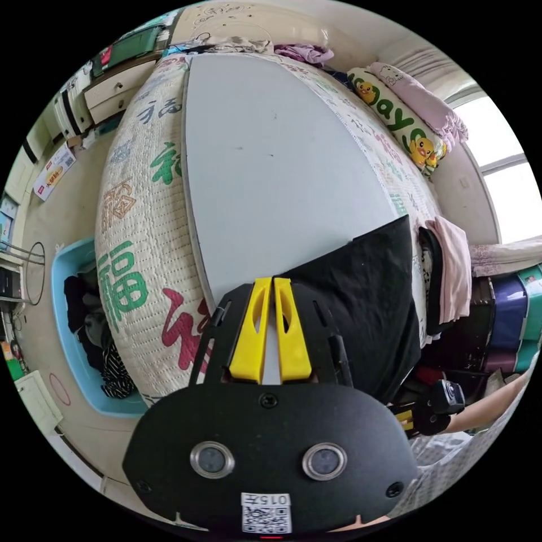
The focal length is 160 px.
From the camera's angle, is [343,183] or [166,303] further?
[343,183]

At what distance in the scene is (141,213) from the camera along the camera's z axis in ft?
0.580

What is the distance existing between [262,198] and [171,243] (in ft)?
0.474

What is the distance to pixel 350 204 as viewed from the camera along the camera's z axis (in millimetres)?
285

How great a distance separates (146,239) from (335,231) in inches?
11.72

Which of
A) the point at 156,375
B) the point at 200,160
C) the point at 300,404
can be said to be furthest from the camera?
the point at 200,160

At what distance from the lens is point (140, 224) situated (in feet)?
0.573

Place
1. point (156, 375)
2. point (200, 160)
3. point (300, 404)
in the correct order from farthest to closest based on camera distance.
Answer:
1. point (200, 160)
2. point (156, 375)
3. point (300, 404)

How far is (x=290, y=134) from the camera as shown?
0.855 ft

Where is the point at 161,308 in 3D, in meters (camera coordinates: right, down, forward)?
(-0.142, 0.042, 0.172)

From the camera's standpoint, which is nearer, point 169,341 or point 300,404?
point 300,404

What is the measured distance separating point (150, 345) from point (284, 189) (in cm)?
30.1

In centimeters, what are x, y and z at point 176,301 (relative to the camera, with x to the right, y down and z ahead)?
(-12.3, 3.2, 18.1)

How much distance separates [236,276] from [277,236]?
81 millimetres

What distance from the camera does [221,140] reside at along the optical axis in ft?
0.679

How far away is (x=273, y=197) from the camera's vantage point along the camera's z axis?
0.737 feet

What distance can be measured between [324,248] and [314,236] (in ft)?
0.083

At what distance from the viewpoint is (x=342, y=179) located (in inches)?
11.44

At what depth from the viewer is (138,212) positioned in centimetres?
17.5

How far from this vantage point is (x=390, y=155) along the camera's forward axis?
48.8 centimetres

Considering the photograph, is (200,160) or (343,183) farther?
(343,183)

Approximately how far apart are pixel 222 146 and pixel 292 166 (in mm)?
128

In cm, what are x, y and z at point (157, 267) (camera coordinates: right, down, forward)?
(-15.3, -1.1, 17.8)
